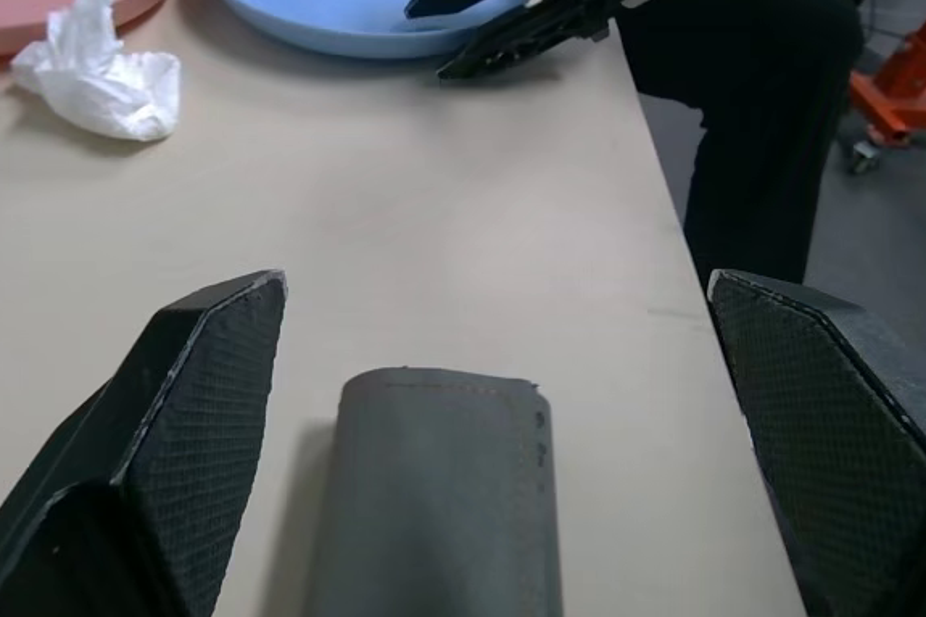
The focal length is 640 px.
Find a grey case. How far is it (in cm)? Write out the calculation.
Location: (438, 505)
Edge pixels: (326, 495), (554, 495)
Size in the image = 554 − 326 = 228 px
Real size ≈ 5.7 cm
Depth = focal length × real size ÷ size in the image = 640 × 5.7 ÷ 228 = 16.0 cm
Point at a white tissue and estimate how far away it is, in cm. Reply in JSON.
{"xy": [113, 94], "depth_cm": 25.8}
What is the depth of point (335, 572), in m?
0.145
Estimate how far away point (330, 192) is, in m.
0.262
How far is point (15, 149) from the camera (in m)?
0.263
